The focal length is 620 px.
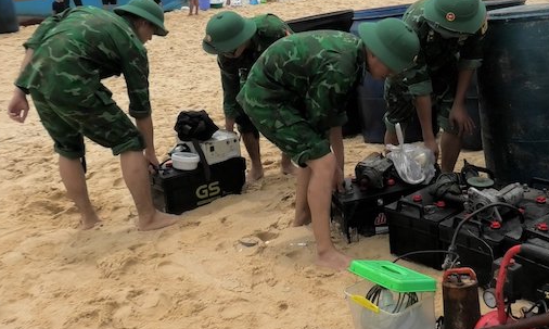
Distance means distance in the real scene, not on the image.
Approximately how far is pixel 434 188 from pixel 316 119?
0.74 m

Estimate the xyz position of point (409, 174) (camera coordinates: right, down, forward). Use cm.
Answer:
(78, 6, 357)

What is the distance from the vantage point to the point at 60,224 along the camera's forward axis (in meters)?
4.38

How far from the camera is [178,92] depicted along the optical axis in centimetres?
780

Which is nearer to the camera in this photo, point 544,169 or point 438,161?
point 544,169

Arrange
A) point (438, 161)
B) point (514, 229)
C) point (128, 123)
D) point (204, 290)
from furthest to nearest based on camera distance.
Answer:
point (438, 161) → point (128, 123) → point (204, 290) → point (514, 229)

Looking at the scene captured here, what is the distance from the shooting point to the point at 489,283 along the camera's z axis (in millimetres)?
2660

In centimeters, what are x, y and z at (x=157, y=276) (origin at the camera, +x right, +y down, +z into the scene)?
(-63, 61, 351)

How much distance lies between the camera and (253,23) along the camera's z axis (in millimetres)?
4174

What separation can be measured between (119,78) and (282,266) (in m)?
6.27

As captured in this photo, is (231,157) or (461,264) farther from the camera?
(231,157)

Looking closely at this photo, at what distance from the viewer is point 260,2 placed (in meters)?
17.5

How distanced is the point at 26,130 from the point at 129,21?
10.5 feet

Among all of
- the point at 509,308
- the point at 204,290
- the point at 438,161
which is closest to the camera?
the point at 509,308

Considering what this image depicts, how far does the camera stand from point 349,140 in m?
5.49

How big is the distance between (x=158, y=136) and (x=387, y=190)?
306 cm

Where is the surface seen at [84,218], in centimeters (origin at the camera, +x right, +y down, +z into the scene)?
(-126, 36, 426)

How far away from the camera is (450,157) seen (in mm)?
4243

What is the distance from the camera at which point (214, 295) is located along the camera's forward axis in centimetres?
324

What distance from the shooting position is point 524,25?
3443 millimetres

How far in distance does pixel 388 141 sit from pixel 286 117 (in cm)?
157

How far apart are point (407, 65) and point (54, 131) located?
90.6 inches
